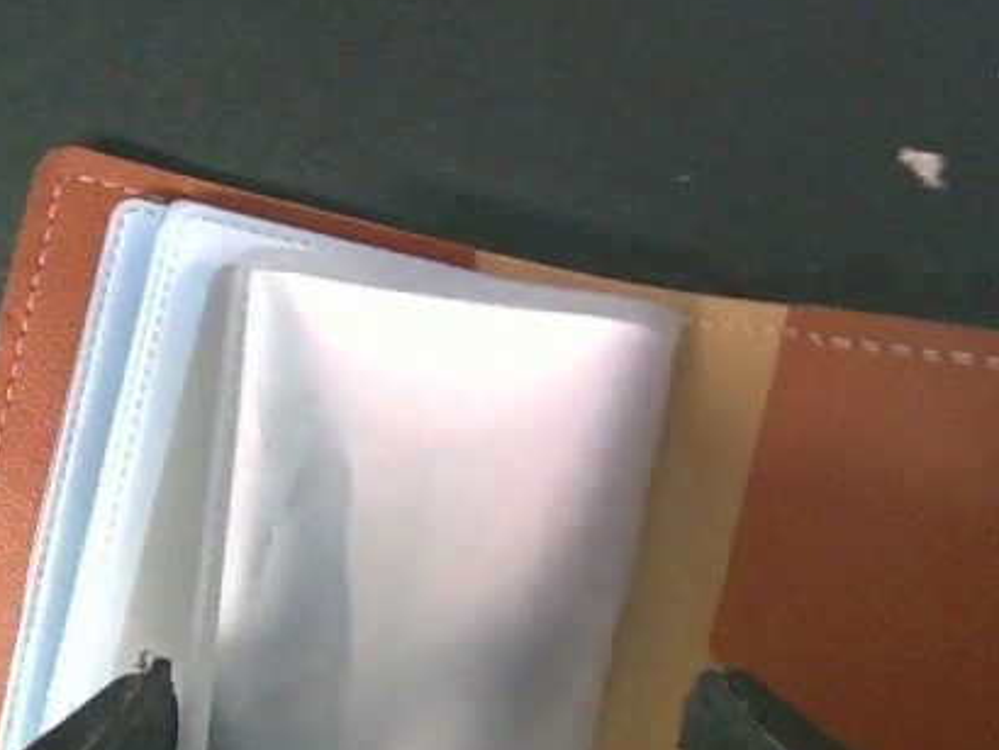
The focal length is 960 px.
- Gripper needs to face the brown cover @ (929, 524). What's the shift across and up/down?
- Right 4.7 centimeters, then up 2.0 centimeters
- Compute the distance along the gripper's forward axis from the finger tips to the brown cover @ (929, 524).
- Approximately 0.6 centimeters
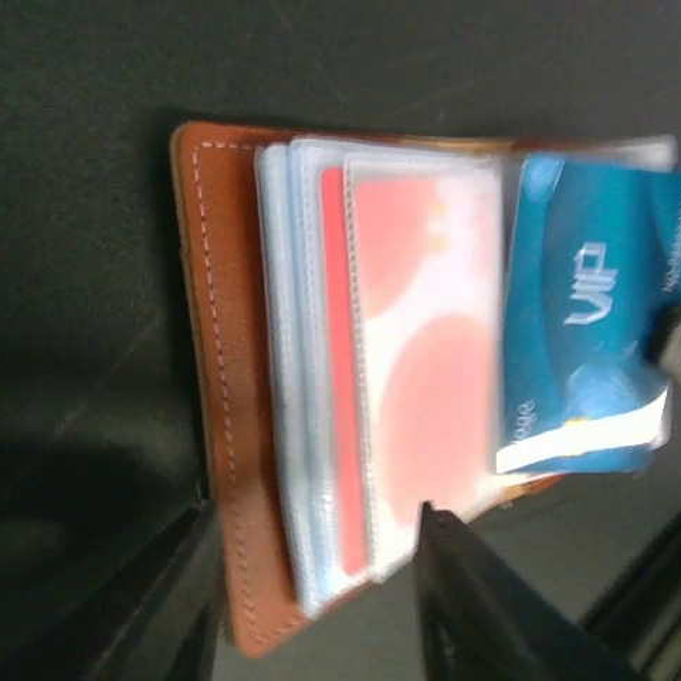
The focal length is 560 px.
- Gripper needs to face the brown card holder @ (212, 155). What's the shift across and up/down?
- Left 1.9 centimeters, then up 5.9 centimeters
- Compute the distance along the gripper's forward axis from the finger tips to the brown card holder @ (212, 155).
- Approximately 2.9 centimeters
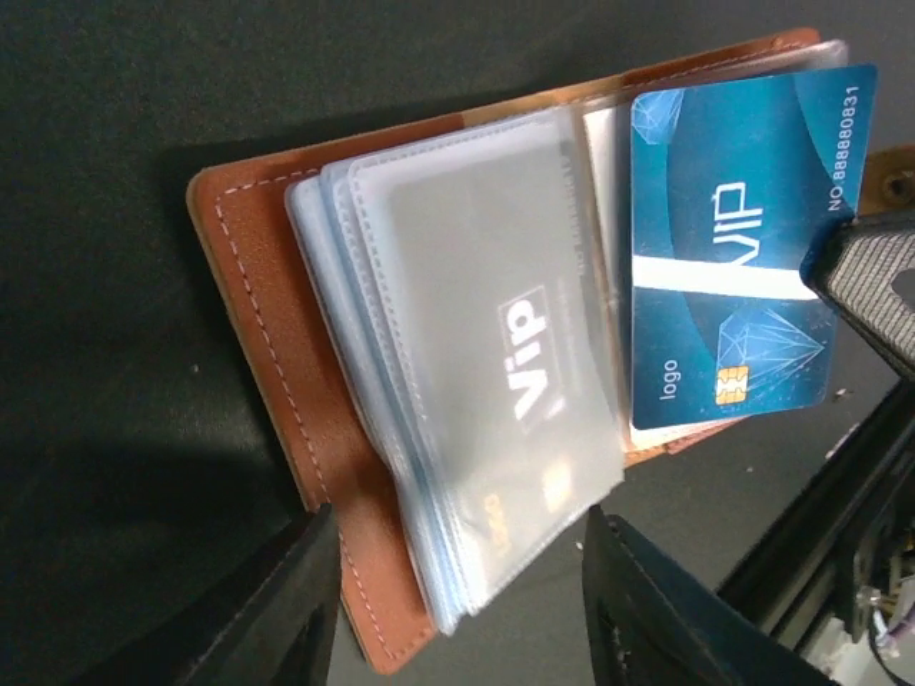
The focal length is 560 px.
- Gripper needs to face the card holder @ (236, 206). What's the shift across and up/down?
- Left 3.3 centimeters, then up 5.4 centimeters
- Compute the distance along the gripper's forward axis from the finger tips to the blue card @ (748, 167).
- Approximately 5.8 centimeters
